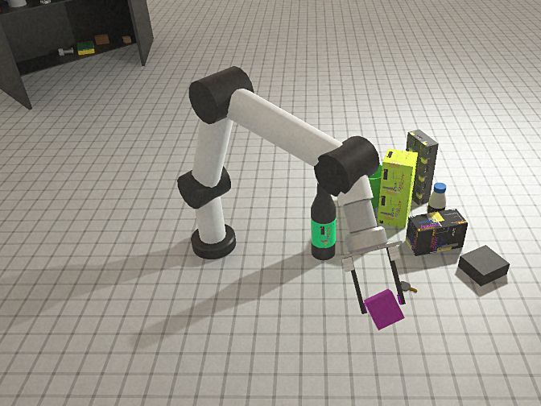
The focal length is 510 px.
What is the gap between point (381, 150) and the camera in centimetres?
164.2

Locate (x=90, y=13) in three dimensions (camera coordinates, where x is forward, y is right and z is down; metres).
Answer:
(2.575, -0.896, -0.946)

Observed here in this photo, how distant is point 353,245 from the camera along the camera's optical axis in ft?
2.98

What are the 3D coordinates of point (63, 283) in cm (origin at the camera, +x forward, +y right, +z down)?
(123.2, -49.3, 19.3)

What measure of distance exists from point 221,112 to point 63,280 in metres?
0.62

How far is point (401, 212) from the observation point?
50.93 inches

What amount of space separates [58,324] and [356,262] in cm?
69.0

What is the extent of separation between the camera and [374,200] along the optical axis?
137.3 centimetres

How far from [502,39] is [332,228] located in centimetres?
177.7

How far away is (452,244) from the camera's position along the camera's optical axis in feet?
4.04

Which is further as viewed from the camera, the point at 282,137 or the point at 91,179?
the point at 91,179

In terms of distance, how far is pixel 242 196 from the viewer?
1476 mm

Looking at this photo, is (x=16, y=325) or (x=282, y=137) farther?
(x=16, y=325)

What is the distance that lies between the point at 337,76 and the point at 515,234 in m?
1.13

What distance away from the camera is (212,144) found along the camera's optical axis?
1043 millimetres

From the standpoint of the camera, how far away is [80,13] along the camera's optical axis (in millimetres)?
2544
